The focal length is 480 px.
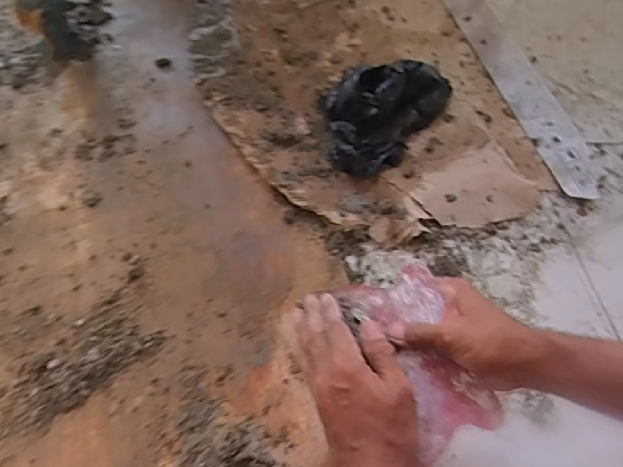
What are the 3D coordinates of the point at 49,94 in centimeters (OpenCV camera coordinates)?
(-49.9, -26.5, 90.8)

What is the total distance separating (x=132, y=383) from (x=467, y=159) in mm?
595

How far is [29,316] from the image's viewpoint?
26.72 inches

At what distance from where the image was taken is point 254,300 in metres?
0.669

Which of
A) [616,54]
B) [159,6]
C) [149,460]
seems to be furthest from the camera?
[159,6]

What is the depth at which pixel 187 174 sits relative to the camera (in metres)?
0.789

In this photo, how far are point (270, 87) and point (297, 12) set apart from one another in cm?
21.4

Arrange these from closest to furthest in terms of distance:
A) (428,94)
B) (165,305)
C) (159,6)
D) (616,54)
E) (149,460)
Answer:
1. (149,460)
2. (165,305)
3. (428,94)
4. (616,54)
5. (159,6)

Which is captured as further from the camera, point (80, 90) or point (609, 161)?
point (80, 90)

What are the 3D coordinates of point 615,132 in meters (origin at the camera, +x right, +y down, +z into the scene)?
(0.499, -0.165, 0.776)

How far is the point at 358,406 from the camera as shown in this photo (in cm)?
39.9

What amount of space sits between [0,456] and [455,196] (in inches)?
27.33

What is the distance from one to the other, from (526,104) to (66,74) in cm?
86.0

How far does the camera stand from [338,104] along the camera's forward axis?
30.69 inches

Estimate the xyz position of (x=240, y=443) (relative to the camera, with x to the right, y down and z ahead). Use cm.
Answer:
(-8.3, 24.7, 56.6)

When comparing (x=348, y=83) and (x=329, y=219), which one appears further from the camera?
(x=348, y=83)

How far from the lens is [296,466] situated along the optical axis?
1.847ft

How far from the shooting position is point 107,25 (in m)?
1.005

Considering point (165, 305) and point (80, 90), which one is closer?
point (165, 305)

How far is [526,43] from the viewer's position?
2.963 ft

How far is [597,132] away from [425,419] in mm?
606

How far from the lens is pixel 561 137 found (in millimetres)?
764

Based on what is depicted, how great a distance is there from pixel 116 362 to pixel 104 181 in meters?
0.312
